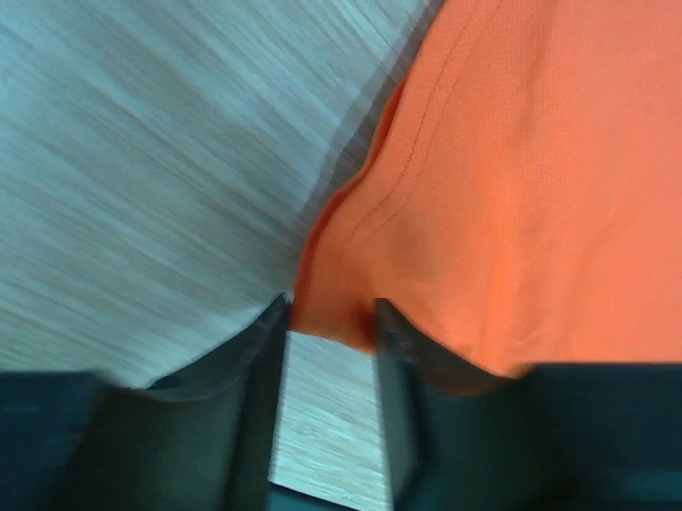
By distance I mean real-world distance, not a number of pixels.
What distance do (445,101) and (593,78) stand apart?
67 mm

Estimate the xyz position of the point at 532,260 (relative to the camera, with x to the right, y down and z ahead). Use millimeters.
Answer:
(83, 1, 183)

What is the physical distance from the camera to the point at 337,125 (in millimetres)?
138

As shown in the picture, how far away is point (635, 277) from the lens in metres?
0.219

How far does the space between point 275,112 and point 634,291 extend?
0.695 feet

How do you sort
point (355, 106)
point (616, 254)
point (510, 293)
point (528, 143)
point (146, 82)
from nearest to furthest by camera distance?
point (146, 82) → point (355, 106) → point (528, 143) → point (510, 293) → point (616, 254)

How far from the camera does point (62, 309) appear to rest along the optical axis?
0.130 meters

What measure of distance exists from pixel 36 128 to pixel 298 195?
75 mm

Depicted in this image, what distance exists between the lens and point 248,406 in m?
0.083

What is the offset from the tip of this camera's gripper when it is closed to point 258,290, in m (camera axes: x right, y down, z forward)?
(-0.027, -0.007, 0.001)

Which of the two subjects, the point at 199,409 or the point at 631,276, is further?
the point at 631,276

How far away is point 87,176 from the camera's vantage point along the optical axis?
0.119 metres

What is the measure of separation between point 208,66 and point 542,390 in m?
0.120

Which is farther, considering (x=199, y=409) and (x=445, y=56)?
(x=445, y=56)

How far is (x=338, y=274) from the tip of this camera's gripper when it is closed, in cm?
1.3

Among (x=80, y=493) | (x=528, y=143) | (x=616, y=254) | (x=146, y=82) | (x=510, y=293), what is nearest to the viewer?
(x=80, y=493)

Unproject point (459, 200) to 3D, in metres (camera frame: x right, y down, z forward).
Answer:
(0.044, -0.022, 0.158)

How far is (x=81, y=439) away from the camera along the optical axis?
0.034 m

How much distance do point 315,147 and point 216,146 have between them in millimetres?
32

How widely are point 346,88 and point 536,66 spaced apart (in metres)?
0.073

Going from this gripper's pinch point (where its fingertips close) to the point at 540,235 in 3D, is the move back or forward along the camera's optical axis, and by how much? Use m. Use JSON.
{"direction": "forward", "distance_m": 0.031}

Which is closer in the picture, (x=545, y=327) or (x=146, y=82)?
(x=146, y=82)

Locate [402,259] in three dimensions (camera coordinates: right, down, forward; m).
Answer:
(0.023, 0.001, 0.159)

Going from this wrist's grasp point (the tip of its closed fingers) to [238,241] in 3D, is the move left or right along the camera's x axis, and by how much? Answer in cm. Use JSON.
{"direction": "left", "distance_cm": 3.2}

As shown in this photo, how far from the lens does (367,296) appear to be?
159 millimetres

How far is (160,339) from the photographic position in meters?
0.145

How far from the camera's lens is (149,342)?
0.472 feet
